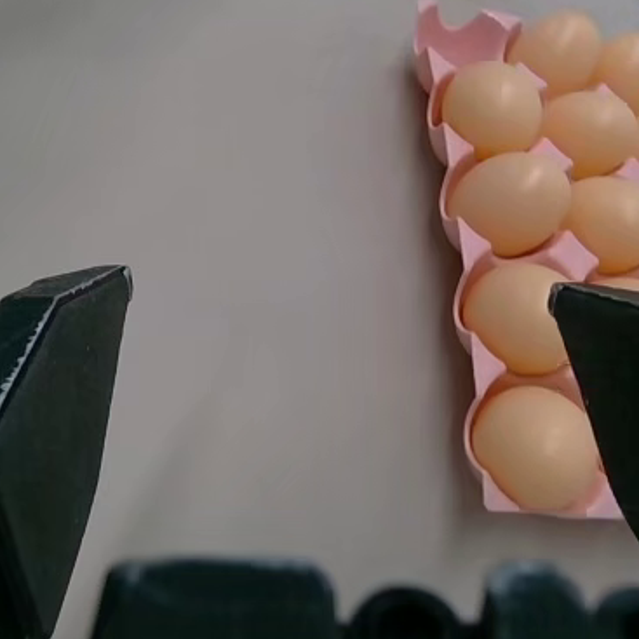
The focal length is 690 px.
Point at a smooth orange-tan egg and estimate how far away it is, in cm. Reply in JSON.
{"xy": [490, 103], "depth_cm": 28.7}
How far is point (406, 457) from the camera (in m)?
0.241
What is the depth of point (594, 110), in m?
0.292
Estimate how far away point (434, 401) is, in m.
0.257
